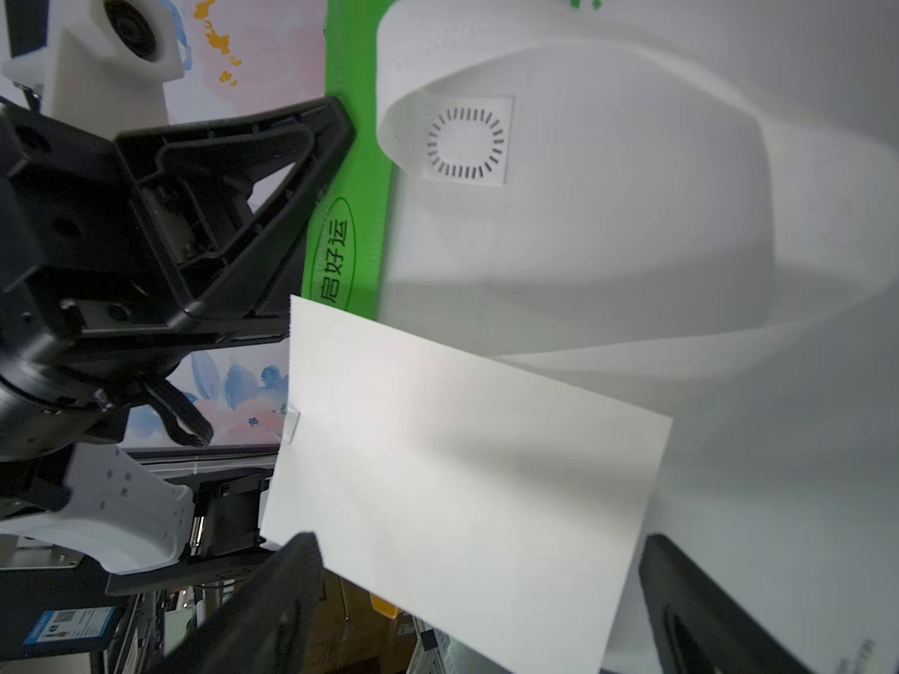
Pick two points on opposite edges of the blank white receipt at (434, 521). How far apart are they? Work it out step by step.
True size ≈ 8.5 cm
Edge pixels: (406, 609), (486, 359)
Size in pixels = √((486 - 406)² + (609 - 359)²) = 262 px
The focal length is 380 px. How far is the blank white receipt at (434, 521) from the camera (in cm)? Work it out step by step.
Distance = focal length · true size / size in pixels = 380 · 8.5 / 262 = 12.3 cm
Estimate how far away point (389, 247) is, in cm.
13.2
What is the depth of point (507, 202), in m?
0.12
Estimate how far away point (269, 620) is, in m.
0.07
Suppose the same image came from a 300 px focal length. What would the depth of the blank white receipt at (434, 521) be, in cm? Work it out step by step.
Distance = focal length · true size / size in pixels = 300 · 8.5 / 262 = 9.7 cm
